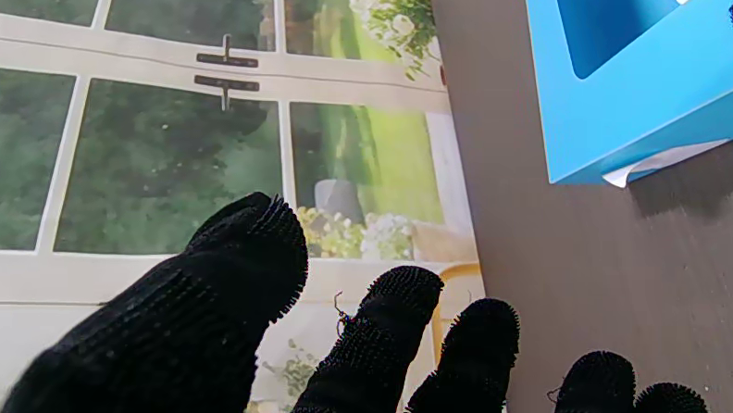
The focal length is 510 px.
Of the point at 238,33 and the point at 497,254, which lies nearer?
the point at 497,254

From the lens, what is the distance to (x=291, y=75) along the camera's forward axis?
594 mm

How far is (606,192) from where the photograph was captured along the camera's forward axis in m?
0.345

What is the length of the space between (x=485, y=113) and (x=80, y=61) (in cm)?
42.0

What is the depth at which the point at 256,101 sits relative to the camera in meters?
0.564

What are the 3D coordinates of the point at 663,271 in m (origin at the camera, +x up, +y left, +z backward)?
(-0.039, -0.177, -0.295)

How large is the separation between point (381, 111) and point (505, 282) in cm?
25.0

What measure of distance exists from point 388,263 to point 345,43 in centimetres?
29.6

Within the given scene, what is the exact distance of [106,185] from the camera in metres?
0.474

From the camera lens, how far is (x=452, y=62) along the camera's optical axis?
2.040ft

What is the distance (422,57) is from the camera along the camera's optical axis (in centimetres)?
66.5

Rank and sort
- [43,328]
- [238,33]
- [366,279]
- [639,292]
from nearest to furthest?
1. [639,292]
2. [43,328]
3. [366,279]
4. [238,33]

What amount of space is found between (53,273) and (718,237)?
478 mm

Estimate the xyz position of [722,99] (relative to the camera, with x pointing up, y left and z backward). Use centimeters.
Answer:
(4.3, -14.4, -19.9)

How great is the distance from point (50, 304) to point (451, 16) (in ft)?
1.708

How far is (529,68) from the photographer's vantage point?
1.457 feet

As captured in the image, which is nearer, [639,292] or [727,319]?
[727,319]

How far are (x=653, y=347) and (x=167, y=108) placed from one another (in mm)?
481

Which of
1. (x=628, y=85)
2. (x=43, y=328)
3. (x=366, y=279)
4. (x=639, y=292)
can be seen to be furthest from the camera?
(x=366, y=279)

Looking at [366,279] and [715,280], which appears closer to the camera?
[715,280]

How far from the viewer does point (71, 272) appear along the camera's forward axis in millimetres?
433

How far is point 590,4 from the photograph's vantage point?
319 millimetres

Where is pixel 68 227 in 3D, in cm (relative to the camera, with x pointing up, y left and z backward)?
(-1.8, 25.9, -44.8)
